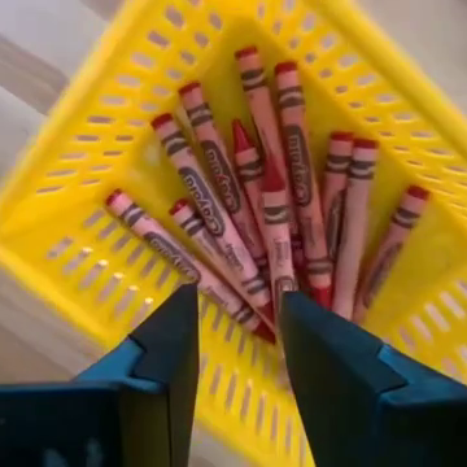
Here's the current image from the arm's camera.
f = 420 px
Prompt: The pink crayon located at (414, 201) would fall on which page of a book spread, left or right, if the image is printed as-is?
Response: Right

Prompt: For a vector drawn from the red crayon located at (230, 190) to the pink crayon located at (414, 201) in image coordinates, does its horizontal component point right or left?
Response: Right

